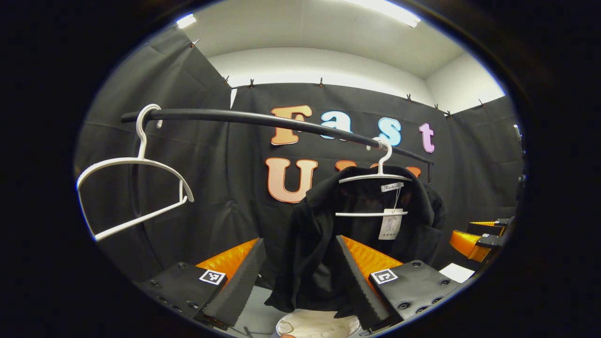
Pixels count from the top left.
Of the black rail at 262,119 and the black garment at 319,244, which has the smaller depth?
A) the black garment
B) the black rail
B) the black rail
